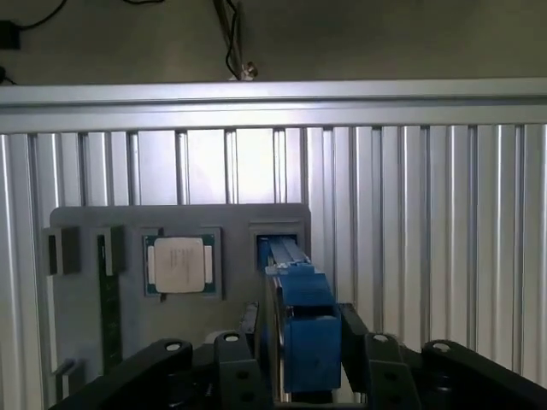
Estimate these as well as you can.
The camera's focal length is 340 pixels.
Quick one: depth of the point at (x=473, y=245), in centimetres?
27.9 centimetres
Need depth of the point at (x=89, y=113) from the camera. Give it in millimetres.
267 millimetres
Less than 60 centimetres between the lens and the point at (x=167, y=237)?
yes
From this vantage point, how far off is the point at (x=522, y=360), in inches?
11.1 inches
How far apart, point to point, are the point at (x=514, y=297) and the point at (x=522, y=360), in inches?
2.2 inches
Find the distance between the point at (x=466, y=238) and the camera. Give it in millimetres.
279 millimetres
